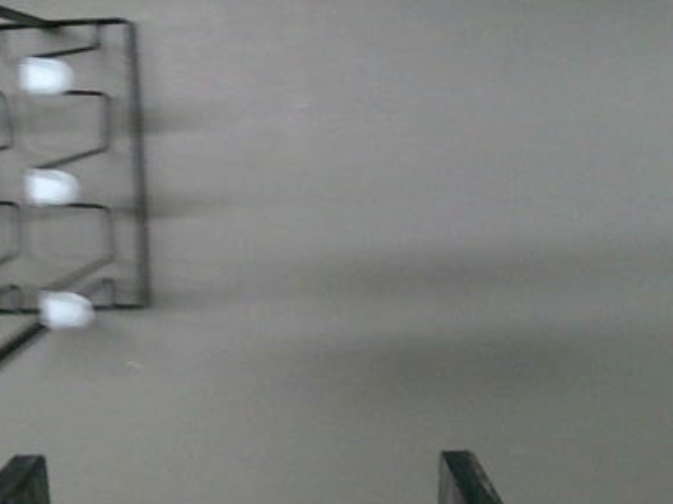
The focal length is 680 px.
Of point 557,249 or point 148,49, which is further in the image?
point 557,249

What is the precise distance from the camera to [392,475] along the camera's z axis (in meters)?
0.570

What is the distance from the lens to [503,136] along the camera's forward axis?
0.522 m

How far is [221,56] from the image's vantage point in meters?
0.506

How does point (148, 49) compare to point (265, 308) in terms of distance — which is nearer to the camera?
point (148, 49)

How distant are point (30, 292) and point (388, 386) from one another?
0.995 ft

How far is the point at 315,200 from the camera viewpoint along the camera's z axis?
0.527m

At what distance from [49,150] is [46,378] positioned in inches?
7.47

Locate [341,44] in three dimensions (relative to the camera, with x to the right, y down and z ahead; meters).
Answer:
(0.003, -0.156, 0.507)

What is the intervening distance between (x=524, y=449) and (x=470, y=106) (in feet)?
0.927

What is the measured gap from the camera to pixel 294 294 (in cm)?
54.1

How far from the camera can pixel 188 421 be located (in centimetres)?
55.8

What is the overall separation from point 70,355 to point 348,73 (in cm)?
32.1

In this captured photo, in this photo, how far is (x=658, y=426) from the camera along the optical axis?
566 mm

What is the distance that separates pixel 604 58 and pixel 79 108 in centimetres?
40.1

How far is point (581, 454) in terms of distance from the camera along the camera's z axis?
56.9 centimetres

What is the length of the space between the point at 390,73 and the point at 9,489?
436 millimetres

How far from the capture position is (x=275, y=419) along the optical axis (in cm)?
55.9

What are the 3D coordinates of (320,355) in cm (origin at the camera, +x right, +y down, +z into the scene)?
(-1.4, 8.4, 55.0)

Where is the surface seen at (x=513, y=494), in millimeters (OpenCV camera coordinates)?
(147, 203, 575)
